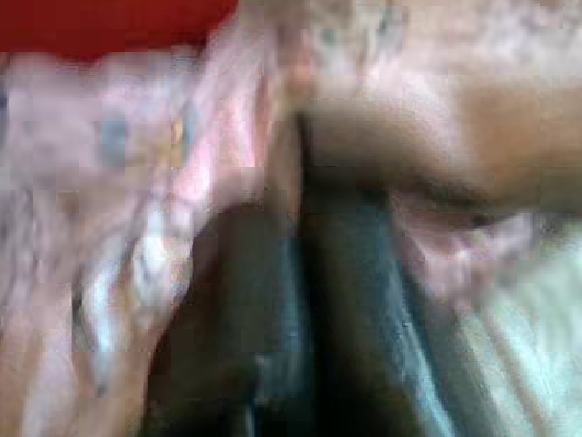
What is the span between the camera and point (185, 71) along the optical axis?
810mm

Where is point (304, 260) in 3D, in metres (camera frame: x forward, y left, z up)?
(0.069, -0.001, -0.005)

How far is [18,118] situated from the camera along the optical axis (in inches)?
27.18

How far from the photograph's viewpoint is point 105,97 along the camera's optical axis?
0.725 meters

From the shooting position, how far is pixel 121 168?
0.665m

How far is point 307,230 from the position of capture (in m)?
0.072

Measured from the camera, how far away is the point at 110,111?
2.346ft

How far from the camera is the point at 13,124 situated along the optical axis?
0.691 metres

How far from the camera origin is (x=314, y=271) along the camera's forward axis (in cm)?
6.7

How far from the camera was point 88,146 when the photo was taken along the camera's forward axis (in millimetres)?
677

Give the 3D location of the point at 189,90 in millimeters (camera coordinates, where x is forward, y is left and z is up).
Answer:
(769, 139, 172)

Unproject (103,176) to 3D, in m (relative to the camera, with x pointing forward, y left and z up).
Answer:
(0.651, 0.219, 0.048)
